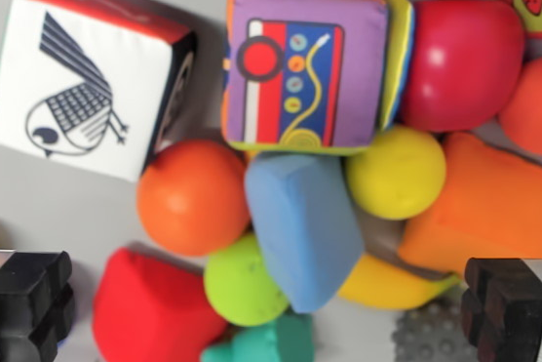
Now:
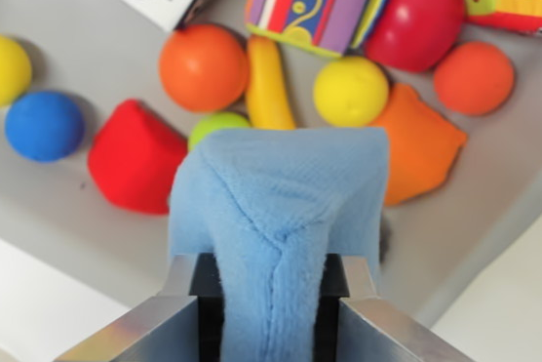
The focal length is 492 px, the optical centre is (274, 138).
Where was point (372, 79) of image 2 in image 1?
[420, 152]
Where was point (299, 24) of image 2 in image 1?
[299, 126]
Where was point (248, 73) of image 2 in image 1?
hidden
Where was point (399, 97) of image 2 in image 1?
[458, 152]
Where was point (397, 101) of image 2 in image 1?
[458, 160]
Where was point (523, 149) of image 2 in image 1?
out of view
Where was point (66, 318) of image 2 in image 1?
out of view
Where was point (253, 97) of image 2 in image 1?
hidden
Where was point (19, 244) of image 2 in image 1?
out of view
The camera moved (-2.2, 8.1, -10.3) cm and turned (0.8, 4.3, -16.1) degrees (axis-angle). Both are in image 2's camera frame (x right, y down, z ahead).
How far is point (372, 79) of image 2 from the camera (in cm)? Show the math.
Match in image 1: (420, 152)
Lens distortion: small
With the camera's turn undone = (420, 152) rotated by (-0.8, -4.3, 16.1) degrees = (371, 193)
Parallax in y = 193 - 79 = 114 px
Pixels from centre = 193 - 138 = 55 px
Depth = (focal length * move down - pixels from centre * move ahead) / parallax = (492 * 8.1 - 55 * (-10.3)) / 114 = (3985.2 - (-566.5)) / 114 = 4551.7 / 114 = 39.9 cm
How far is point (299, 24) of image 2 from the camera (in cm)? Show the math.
Match in image 1: (299, 126)
Lens distortion: small
With the camera's turn undone = (299, 126) rotated by (-0.8, -4.3, 16.1) degrees = (264, 135)
Parallax in y = 135 - 24 = 111 px
Pixels from centre = 135 - 138 = -3 px
Depth = (focal length * move down - pixels from centre * move ahead) / parallax = (492 * 8.1 - (-3) * (-10.3)) / 111 = (3985.2 - 30.9) / 111 = 3954.3 / 111 = 35.6 cm
